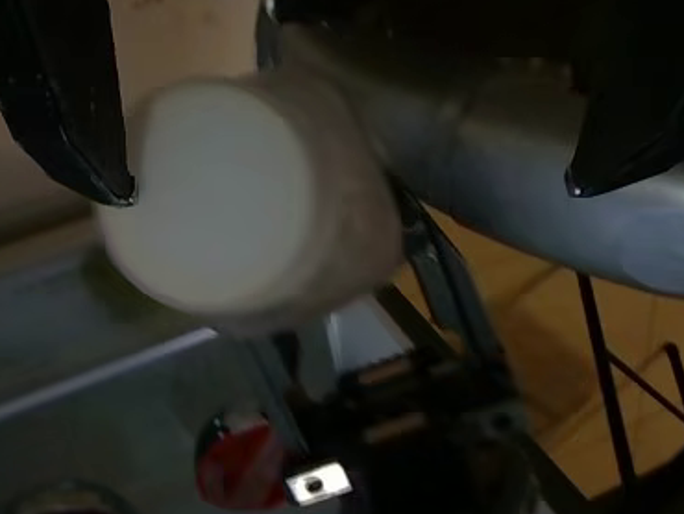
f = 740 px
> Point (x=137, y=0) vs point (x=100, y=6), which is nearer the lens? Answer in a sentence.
It's point (x=100, y=6).
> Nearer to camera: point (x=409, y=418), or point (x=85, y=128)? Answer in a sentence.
It's point (x=85, y=128).
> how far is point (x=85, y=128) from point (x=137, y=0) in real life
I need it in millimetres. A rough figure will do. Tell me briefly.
About 759 mm apart.
